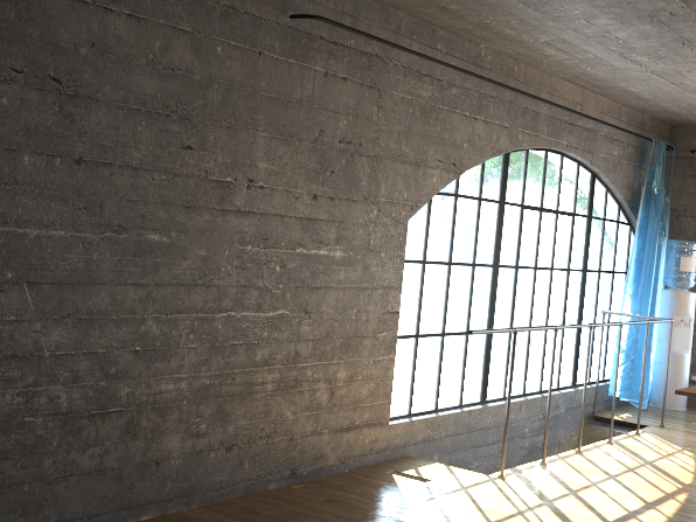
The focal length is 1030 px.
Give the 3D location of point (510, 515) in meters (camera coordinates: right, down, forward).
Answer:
(0.78, 1.22, 5.02)

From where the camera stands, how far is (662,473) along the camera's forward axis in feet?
20.7

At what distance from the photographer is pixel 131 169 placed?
4127mm

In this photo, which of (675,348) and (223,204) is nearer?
(223,204)

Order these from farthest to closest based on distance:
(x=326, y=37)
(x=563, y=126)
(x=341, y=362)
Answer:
1. (x=563, y=126)
2. (x=341, y=362)
3. (x=326, y=37)

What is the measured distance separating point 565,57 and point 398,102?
1465 mm

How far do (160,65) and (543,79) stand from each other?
366cm

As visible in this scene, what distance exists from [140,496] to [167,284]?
90cm

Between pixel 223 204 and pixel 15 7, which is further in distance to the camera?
pixel 223 204

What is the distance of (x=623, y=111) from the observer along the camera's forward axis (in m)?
8.40

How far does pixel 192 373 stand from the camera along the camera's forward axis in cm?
454

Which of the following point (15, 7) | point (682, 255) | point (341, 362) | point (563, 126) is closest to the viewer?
point (15, 7)

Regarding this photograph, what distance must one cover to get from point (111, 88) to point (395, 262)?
2262 mm

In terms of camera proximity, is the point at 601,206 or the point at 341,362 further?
the point at 601,206

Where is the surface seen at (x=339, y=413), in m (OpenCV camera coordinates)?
(-0.05, 0.81, 5.49)

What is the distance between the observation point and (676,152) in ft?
30.7

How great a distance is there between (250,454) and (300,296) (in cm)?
80

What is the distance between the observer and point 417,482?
5.49 metres

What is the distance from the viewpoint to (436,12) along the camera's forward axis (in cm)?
555

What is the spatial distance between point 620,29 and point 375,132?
1448 millimetres

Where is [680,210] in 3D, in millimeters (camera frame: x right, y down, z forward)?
(3000, -456, 9315)

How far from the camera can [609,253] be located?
99.9 feet

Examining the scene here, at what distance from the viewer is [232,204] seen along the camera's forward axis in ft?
15.2
